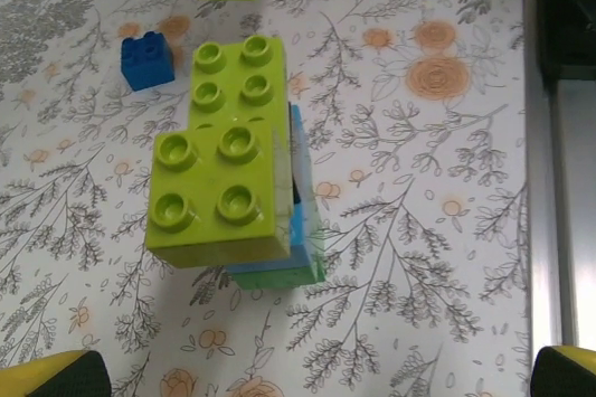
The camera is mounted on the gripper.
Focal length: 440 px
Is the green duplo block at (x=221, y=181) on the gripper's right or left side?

Left, judging by the image.

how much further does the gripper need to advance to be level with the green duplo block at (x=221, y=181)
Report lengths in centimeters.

3.1 centimeters ahead.

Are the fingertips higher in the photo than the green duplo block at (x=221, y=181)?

No.

